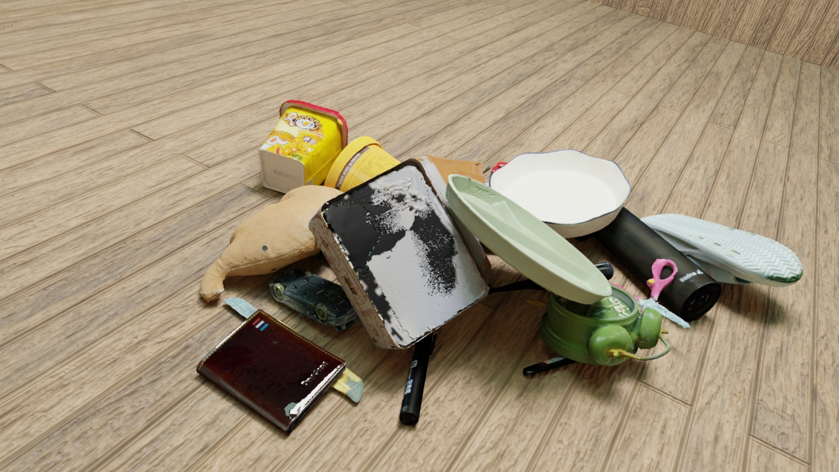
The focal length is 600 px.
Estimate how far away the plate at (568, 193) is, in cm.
90.9
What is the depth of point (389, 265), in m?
0.64
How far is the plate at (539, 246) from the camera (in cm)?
70.3
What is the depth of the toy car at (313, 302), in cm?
70.8
